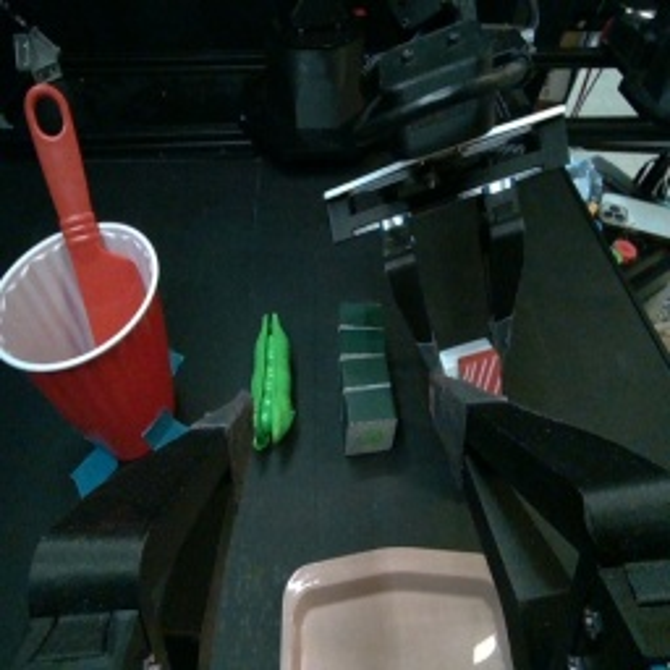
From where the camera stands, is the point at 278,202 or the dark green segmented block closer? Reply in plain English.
From the camera's viewpoint, the closer of the point at 278,202 and the dark green segmented block is the dark green segmented block.
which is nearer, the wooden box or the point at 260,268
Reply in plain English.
No wooden box in view, so I can't say.
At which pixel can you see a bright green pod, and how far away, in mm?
273,386, 321 millimetres
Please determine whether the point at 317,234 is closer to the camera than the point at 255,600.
no
